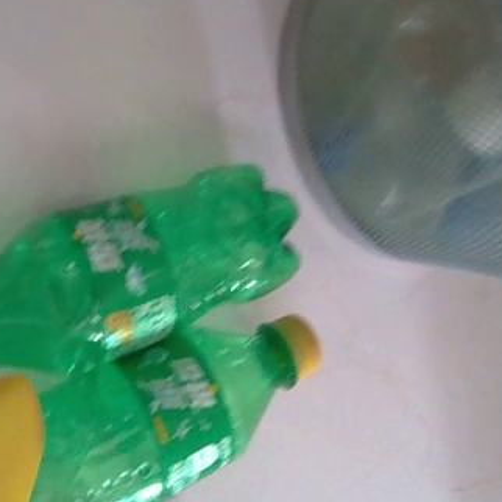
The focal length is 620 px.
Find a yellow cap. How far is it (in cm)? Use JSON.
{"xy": [296, 331], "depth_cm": 28.6}
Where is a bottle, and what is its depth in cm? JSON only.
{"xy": [103, 276], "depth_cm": 21.5}
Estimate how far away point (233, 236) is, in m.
0.250
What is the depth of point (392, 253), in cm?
34.6
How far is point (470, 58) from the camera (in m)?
0.223
